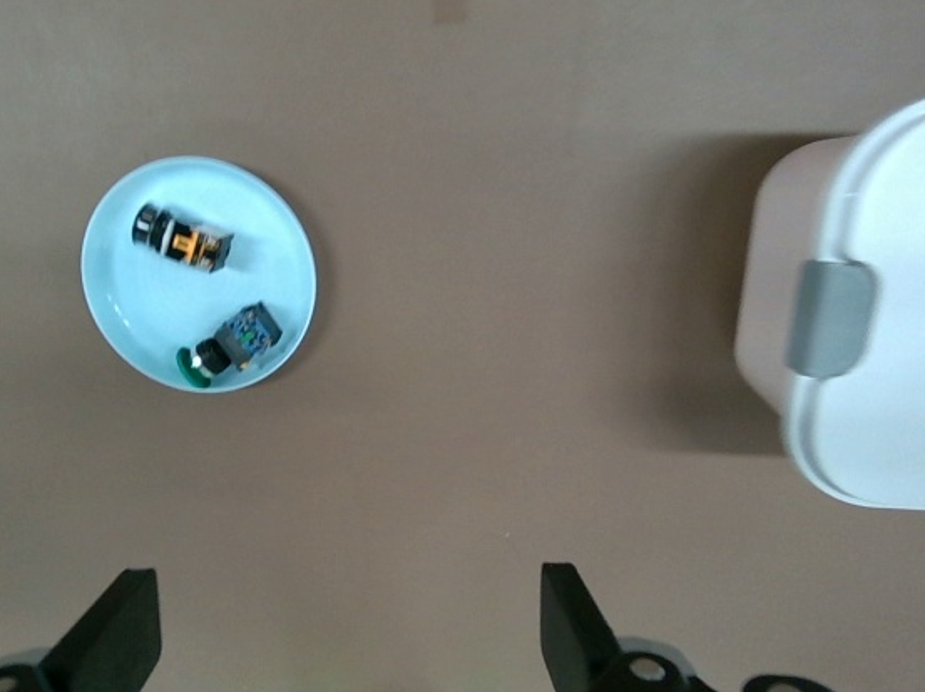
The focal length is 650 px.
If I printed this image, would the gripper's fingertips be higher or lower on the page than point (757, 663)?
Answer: higher
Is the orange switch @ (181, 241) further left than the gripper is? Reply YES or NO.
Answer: YES
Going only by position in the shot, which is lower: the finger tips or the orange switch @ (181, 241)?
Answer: the finger tips
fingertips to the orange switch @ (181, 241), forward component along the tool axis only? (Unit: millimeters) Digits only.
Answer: 323
